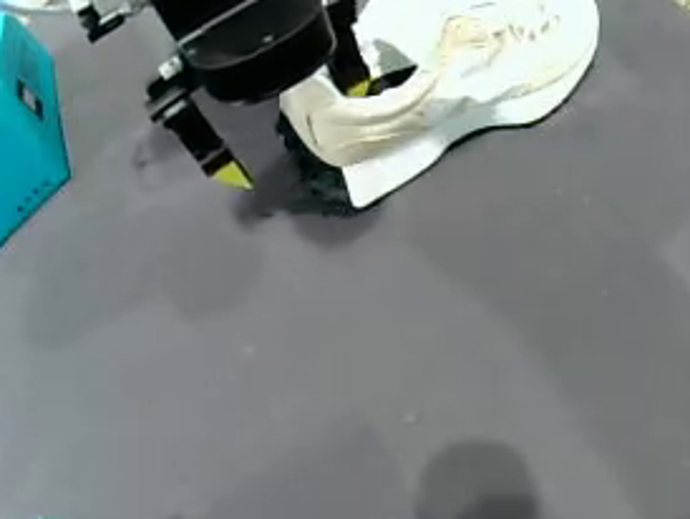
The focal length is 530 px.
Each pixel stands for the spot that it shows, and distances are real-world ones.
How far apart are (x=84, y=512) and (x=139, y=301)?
175 millimetres

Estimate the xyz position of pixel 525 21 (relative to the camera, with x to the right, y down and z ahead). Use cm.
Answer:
(12.4, -19.0, 36.4)

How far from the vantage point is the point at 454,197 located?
387mm

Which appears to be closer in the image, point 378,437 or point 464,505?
point 464,505

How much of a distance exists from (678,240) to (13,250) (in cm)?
63.7

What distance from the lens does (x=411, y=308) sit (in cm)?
35.3

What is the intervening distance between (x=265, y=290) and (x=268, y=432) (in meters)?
0.10

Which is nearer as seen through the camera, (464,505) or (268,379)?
(464,505)

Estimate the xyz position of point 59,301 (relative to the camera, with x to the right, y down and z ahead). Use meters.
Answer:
(-0.273, 0.021, 0.459)

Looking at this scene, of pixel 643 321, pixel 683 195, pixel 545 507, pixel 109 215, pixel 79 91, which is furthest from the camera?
pixel 79 91

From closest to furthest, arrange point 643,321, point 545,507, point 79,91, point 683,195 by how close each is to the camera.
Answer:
point 545,507 < point 643,321 < point 683,195 < point 79,91

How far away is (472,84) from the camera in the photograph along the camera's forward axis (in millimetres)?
357

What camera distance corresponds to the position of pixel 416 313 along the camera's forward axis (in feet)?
1.15

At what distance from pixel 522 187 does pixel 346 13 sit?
0.18m

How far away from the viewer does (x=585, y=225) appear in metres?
0.35

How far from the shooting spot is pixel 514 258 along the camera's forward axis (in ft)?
1.15

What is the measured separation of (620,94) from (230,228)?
34.3 centimetres

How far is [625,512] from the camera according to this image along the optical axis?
253mm

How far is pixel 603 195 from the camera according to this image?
359 millimetres

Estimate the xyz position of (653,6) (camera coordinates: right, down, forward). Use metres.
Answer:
(0.299, -0.296, 0.457)

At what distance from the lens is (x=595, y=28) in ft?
1.27

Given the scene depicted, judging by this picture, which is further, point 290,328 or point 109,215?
point 109,215

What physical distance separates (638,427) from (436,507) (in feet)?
0.44
